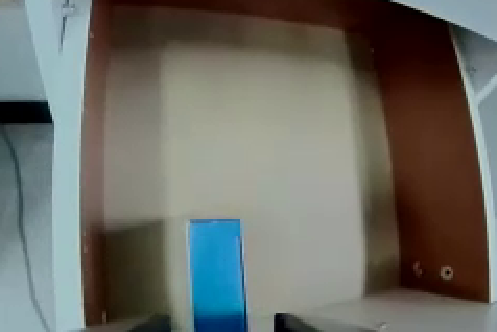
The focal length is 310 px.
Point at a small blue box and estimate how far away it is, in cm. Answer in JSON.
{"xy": [216, 274], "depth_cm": 11.9}
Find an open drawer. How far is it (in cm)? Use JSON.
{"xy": [255, 126], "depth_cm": 29.3}
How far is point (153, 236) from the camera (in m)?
0.26
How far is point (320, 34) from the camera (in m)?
0.33
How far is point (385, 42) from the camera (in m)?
0.32
